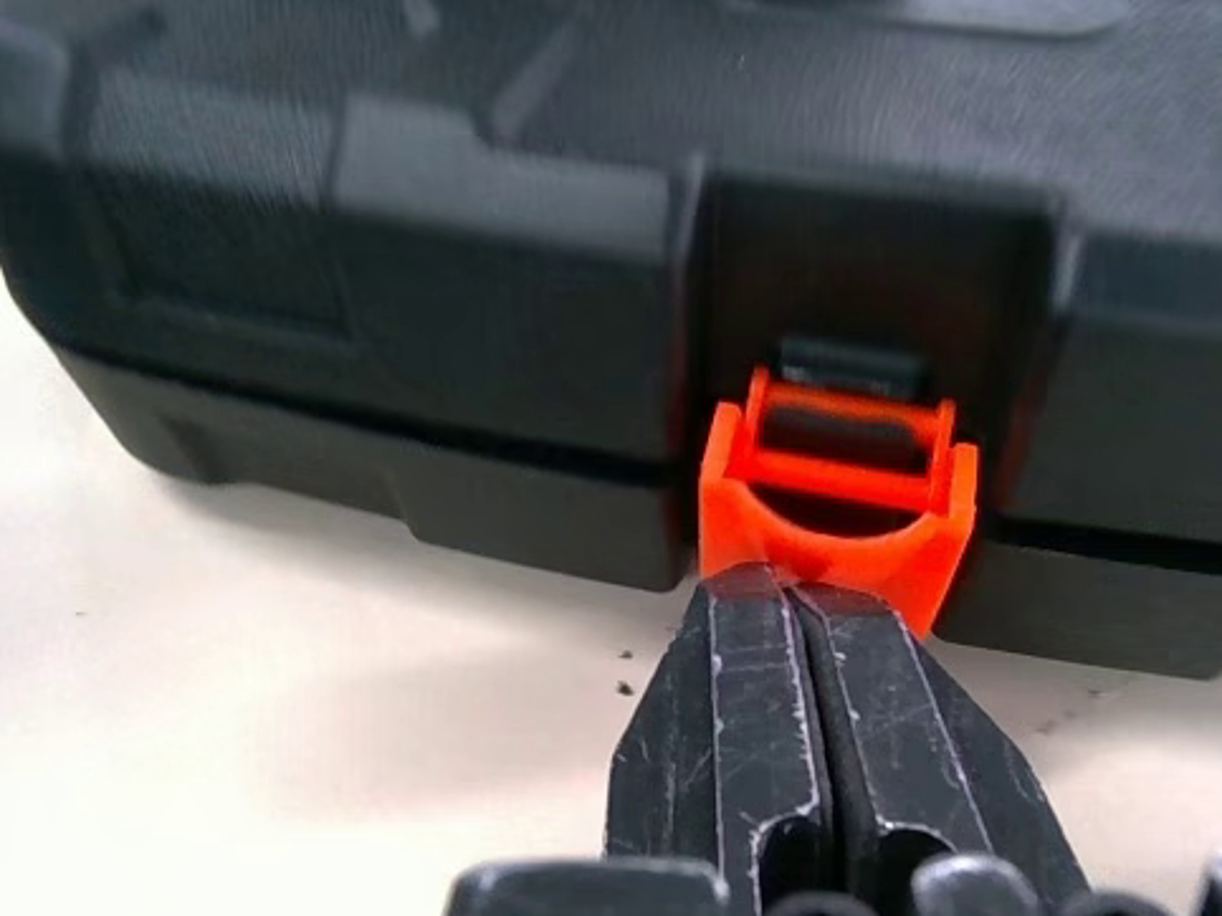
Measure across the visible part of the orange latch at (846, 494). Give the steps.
True size ≈ 2.9 cm
Endpoints: (703, 456), (972, 528)
Size in pixels = √((972 − 703)² + (528 − 456)²) = 278 px
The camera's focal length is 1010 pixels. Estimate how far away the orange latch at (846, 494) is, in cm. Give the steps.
Depth = focal length × true size ÷ size in pixels = 1010 × 2.9 ÷ 278 = 10.5 cm
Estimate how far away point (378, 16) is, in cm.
11.8
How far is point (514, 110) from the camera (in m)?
0.10
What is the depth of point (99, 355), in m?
0.13
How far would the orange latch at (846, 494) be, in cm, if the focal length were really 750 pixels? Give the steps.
Depth = focal length × true size ÷ size in pixels = 750 × 2.9 ÷ 278 = 7.8 cm
